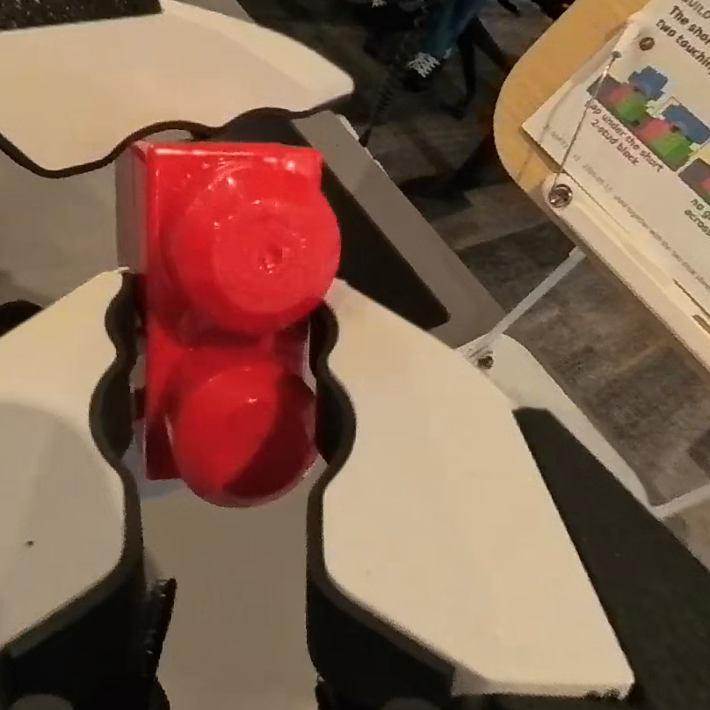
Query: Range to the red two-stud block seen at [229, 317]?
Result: 109 millimeters.
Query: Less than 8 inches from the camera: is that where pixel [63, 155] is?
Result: Yes.
